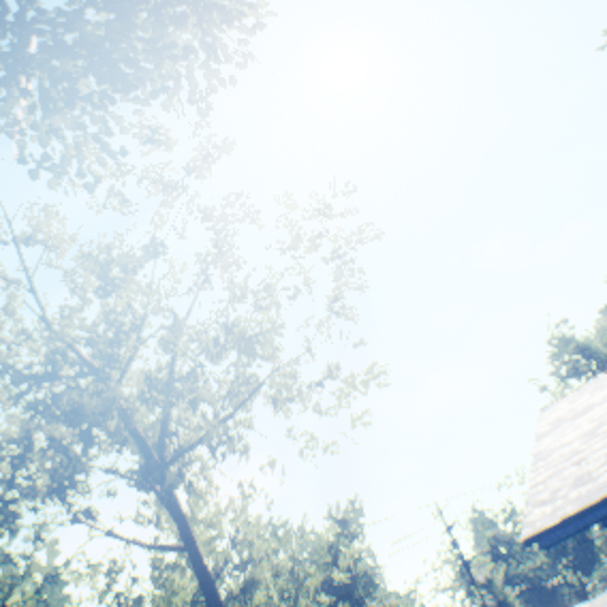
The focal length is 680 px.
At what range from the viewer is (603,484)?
6.69m

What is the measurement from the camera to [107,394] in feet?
62.5

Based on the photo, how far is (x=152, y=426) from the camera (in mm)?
21498

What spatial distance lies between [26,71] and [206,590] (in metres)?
14.6

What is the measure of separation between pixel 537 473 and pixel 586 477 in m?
1.32

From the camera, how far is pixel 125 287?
753 inches

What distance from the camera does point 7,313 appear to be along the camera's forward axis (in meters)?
17.6

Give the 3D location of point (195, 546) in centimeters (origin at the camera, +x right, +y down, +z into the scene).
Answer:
(-312, 640, 2037)

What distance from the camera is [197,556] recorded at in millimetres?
20280

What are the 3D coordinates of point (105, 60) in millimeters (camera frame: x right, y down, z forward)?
(-5158, -6311, 16473)

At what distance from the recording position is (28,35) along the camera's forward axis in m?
16.3

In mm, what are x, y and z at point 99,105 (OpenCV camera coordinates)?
(-5520, -5351, 17278)

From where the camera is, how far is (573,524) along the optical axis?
21.6ft

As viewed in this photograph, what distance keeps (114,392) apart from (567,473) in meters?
13.9

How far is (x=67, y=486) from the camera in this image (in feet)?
71.4
